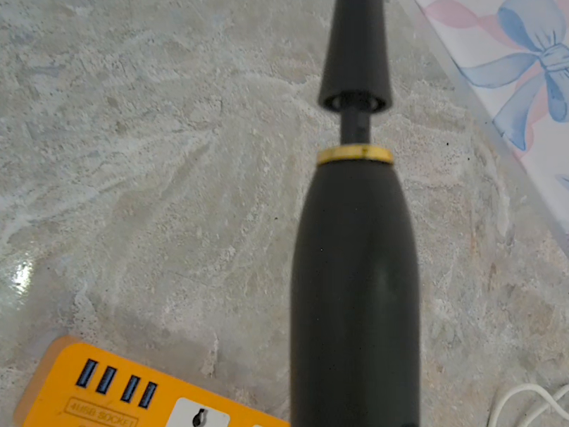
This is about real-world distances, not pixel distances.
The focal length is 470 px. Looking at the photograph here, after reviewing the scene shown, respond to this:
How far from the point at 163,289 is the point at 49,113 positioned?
0.104 meters

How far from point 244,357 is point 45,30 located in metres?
0.203

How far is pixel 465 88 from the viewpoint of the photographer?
483 millimetres

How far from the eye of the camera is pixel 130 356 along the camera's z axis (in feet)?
0.911

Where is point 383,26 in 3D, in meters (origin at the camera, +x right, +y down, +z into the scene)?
(0.019, -0.032, 0.089)

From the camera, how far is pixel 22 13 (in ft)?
0.902

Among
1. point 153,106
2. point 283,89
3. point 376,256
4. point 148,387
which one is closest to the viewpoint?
point 376,256

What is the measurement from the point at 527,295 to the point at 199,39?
41.4cm

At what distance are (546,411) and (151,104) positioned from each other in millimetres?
509

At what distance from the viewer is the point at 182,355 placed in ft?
0.960

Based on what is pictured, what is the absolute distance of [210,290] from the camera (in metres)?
0.307

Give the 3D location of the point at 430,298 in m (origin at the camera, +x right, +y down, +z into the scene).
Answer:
(0.134, 0.073, 0.412)

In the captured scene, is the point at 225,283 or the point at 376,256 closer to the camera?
the point at 376,256

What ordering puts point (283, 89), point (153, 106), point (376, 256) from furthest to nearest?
1. point (283, 89)
2. point (153, 106)
3. point (376, 256)

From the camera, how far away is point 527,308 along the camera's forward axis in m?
0.491

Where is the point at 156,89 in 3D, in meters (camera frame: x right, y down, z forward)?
(-0.072, -0.067, 0.305)

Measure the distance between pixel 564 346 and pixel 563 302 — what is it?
0.051 metres

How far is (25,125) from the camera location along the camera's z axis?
26.9 centimetres

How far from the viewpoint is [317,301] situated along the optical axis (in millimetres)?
76

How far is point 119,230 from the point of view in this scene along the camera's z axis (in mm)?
285

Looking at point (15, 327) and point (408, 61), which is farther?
point (408, 61)

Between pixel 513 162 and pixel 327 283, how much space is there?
1.687 feet

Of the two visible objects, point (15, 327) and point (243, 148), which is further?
point (243, 148)
